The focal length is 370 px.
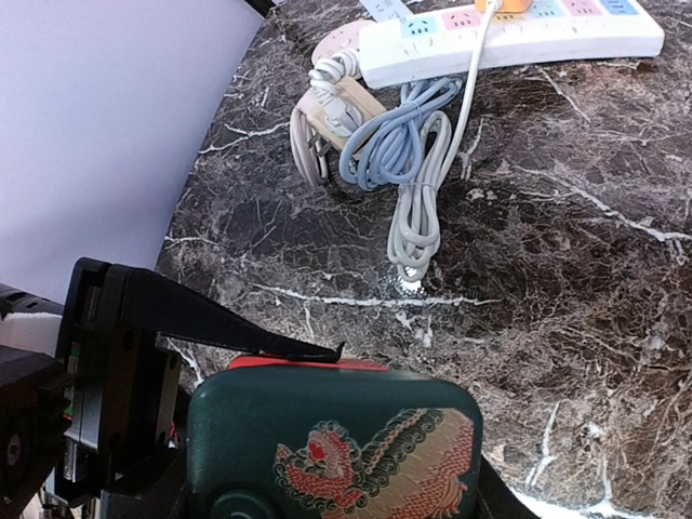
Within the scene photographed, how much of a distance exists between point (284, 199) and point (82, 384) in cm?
36.4

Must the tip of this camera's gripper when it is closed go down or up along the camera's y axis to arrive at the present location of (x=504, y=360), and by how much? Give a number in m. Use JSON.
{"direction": "down", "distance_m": 0.028}

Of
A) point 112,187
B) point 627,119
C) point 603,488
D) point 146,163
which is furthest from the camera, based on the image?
point 146,163

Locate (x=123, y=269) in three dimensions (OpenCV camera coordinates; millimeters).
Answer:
(-75, 3, 117)

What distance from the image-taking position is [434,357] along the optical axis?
301 millimetres

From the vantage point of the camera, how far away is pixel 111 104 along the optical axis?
498 millimetres

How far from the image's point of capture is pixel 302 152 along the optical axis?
34.2 centimetres

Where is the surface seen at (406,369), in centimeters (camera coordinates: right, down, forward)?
(6.1, 9.5, 31.2)

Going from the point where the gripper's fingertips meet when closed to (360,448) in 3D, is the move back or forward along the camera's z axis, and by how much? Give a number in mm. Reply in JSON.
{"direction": "back", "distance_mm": 34}

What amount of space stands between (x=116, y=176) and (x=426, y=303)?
52.5 cm

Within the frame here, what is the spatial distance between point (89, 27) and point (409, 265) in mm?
613

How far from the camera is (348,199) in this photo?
0.394 meters

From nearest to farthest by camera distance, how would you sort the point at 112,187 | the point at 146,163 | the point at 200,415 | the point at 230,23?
the point at 200,415, the point at 112,187, the point at 146,163, the point at 230,23

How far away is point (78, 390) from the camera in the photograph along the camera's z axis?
0.344 ft

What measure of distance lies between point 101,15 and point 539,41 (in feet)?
2.072

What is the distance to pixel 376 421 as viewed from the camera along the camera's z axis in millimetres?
61

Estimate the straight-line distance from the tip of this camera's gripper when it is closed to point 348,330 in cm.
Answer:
26.1

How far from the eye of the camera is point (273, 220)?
1.481ft

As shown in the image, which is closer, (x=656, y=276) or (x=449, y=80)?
(x=656, y=276)

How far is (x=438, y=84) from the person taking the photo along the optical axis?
1.022ft

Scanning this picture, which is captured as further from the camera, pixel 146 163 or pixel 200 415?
pixel 146 163

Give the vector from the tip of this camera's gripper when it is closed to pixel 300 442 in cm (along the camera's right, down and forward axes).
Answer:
(-0.7, -2.0, -3.3)

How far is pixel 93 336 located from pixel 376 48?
32.2 cm

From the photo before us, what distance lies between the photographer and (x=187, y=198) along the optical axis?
23.08 inches

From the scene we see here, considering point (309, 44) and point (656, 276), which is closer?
point (656, 276)

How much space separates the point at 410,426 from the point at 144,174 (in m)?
0.642

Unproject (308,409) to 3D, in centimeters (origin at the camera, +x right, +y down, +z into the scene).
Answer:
(-0.5, 2.6, 6.2)
